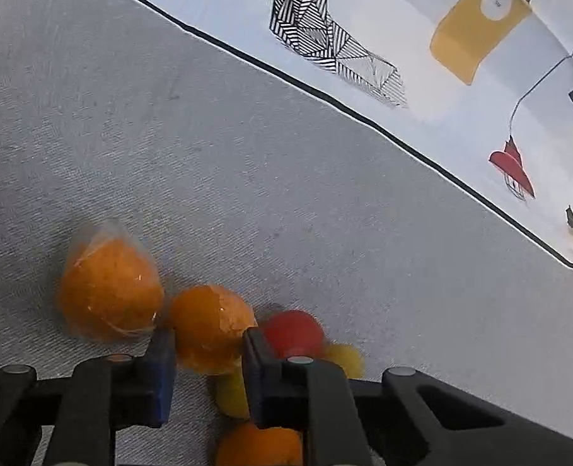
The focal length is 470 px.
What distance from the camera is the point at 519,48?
15.32 inches

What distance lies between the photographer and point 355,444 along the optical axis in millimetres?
72

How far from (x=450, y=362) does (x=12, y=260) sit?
0.858 ft

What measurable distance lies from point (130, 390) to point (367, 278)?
0.623 feet

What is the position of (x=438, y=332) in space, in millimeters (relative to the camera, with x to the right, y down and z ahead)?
(100, 63, 290)

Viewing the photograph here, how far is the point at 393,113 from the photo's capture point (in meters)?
0.33

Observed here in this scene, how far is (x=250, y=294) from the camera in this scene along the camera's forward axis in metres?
0.22

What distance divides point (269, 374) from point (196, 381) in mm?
93

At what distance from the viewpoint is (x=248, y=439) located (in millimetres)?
174

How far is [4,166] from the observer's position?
167 millimetres

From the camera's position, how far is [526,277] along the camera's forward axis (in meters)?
0.37

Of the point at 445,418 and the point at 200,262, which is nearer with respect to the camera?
the point at 445,418

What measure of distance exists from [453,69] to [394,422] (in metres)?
0.38

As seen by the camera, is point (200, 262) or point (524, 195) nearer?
point (200, 262)

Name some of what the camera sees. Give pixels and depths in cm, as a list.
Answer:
- wrapped orange (208, 326): 14.5 cm
- red fruit (290, 332): 20.8 cm

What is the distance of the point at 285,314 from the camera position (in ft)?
0.71

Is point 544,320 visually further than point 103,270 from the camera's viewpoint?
Yes

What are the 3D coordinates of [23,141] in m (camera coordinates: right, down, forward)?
(-0.111, -0.039, 0.175)
